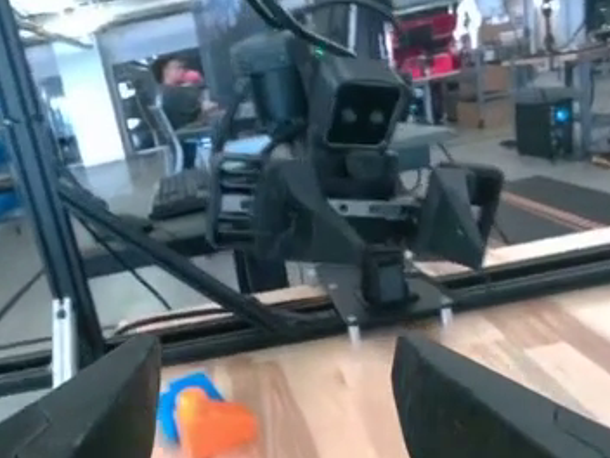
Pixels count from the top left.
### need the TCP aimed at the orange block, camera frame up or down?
Down

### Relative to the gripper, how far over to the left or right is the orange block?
2.1 centimeters left

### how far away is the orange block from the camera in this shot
About 49.4 centimeters

